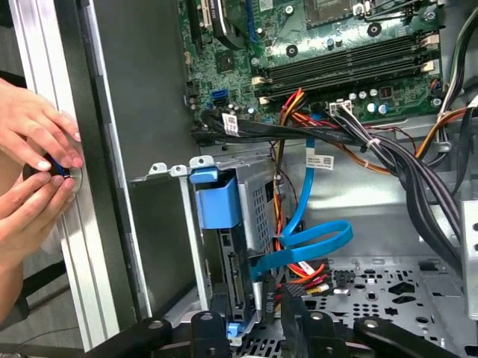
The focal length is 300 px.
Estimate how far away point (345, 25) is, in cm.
27.2
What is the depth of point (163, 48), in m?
0.30
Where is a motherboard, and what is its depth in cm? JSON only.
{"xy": [366, 55], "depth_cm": 26.5}
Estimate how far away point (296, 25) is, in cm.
28.7
